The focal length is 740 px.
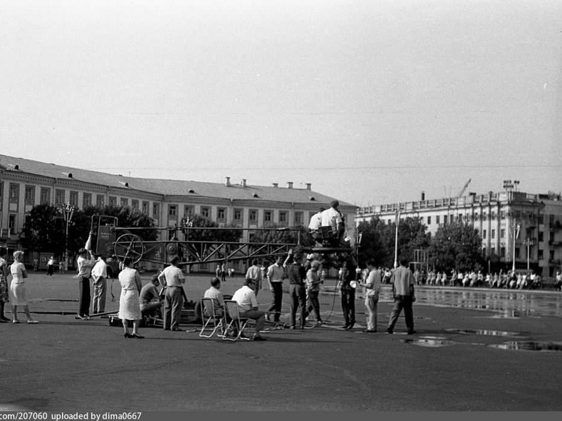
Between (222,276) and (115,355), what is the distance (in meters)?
57.1

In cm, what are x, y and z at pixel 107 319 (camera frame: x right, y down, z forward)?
(-462, 291, 1970)

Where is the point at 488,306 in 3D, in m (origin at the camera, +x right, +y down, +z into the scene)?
(9.39, 4.36, 33.85)

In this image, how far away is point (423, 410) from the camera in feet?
27.3

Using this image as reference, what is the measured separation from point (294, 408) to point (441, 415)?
1649 mm

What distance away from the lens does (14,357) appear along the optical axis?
11949 mm

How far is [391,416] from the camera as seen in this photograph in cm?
764

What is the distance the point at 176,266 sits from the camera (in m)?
17.4

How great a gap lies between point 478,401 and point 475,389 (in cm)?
96

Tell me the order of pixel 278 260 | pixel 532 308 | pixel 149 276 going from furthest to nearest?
pixel 149 276, pixel 532 308, pixel 278 260

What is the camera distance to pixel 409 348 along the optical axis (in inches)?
585

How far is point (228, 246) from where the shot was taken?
1867 cm

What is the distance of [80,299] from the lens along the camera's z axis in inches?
774

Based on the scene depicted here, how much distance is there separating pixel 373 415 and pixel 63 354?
6.60 metres

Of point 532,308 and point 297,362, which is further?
point 532,308

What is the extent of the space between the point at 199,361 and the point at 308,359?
1.87 meters

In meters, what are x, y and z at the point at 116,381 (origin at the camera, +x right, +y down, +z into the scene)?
(-2.20, 2.29, 9.92)

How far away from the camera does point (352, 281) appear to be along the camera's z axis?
19606mm

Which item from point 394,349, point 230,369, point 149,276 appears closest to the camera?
point 230,369

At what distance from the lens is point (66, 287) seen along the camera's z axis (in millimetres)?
40777

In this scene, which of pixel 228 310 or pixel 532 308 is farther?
pixel 532 308

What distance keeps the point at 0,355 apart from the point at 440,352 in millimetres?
7959

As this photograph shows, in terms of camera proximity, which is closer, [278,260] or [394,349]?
[394,349]
